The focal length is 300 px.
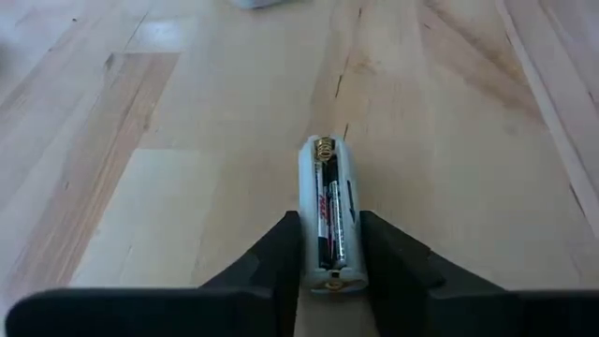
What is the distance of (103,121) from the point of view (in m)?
0.154

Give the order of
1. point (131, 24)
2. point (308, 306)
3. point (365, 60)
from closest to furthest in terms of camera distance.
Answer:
point (308, 306) → point (365, 60) → point (131, 24)

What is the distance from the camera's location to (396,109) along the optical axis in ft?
0.465

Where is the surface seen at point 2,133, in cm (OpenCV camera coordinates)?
(-15.4, -1.9, 15.4)

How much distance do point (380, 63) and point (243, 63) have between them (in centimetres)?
7.5

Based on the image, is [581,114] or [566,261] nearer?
[566,261]

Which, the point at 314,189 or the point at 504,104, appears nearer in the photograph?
the point at 314,189

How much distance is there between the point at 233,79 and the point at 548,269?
0.157m

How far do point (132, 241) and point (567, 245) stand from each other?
15.7 centimetres

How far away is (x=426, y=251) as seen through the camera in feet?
0.242

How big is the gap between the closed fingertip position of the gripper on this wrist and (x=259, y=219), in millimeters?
28

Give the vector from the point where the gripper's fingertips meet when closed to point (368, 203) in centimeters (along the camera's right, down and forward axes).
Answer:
(1.5, -0.6, 0.8)

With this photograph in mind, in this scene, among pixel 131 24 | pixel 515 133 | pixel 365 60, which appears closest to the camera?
pixel 515 133

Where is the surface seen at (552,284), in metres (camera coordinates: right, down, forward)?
(0.081, 0.037, 0.097)

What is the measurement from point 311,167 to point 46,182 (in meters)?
0.122

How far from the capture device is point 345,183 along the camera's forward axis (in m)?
0.105

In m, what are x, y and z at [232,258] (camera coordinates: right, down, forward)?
(-0.025, 0.032, 0.110)

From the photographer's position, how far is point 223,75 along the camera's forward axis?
6.50 inches

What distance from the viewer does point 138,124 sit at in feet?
0.493

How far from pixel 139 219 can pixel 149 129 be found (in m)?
0.049

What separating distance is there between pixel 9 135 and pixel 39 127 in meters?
0.015

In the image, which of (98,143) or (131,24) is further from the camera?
(131,24)

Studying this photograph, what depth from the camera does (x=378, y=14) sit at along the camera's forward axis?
0.183 m

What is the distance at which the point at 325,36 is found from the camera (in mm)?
176

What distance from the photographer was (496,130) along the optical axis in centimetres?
13.1

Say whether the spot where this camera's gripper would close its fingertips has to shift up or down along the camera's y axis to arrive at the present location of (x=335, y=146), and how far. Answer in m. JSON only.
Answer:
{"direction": "up", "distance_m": 0.028}

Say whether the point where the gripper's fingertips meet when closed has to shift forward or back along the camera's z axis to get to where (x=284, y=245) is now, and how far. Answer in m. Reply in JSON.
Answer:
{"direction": "back", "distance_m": 0.032}
